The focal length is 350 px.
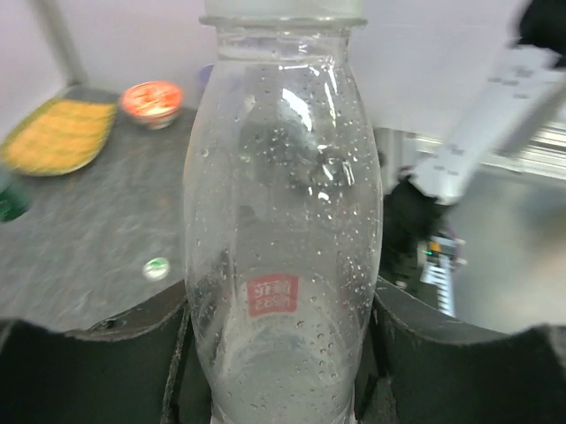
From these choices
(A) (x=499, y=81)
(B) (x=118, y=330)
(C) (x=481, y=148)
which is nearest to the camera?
(B) (x=118, y=330)

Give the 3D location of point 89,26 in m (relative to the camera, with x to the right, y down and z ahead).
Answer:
(-0.421, -0.395, 0.725)

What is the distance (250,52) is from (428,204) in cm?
43.0

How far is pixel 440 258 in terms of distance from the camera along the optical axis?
58.3cm

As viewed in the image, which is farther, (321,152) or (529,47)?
(529,47)

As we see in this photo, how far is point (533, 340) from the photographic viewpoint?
0.114 ft

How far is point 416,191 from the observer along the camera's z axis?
0.469 metres

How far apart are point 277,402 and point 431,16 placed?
2.246 ft

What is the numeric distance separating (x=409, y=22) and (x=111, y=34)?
1.980 feet

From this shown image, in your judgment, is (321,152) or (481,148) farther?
(481,148)

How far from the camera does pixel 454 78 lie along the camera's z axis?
668 mm

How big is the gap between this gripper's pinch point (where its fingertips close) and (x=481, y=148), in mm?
366

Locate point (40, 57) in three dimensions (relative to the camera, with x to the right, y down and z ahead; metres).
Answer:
(-0.529, -0.332, 0.730)

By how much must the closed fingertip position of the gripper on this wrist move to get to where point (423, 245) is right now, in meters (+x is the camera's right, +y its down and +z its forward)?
(0.233, 0.036, 0.443)

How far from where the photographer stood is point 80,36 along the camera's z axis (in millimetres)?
746

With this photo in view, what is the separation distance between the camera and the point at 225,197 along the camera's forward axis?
81 millimetres

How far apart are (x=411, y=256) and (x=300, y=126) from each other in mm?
540

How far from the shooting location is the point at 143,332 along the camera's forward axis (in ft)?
0.213

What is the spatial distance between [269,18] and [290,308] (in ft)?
0.216

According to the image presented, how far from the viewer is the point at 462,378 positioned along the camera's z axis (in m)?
0.048

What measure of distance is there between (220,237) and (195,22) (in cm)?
72.5

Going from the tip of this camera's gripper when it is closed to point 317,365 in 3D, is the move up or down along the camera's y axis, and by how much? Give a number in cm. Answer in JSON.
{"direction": "down", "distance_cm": 1.9}

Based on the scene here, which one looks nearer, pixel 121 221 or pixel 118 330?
pixel 118 330

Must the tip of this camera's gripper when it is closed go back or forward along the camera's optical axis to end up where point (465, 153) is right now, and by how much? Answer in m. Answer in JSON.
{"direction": "forward", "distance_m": 0.271}

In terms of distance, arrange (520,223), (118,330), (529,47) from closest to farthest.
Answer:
(118,330), (529,47), (520,223)

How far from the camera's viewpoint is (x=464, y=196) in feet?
2.214

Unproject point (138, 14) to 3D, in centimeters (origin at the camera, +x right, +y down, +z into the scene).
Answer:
(-30.0, -39.8, 68.6)
